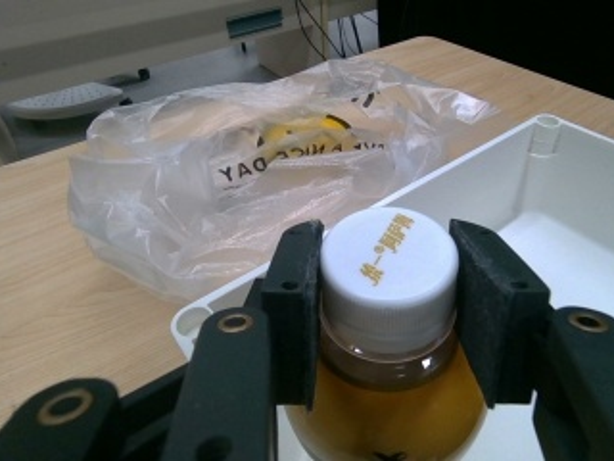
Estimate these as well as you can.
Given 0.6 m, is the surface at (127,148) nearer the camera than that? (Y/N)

Y

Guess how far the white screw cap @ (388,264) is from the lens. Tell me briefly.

That's 0.086 m.

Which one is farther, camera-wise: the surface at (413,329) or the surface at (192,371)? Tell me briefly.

The surface at (413,329) is more distant.

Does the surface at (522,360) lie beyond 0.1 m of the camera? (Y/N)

N

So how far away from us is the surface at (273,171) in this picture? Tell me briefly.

Its depth is about 0.231 m.

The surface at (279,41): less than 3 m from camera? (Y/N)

Y

